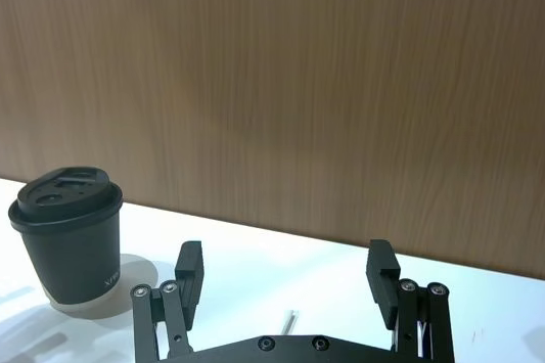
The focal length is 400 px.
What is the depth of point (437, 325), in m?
0.136
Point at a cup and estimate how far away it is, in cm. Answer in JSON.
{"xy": [64, 214], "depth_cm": 30.6}
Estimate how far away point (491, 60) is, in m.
0.343
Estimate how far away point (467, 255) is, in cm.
41.4
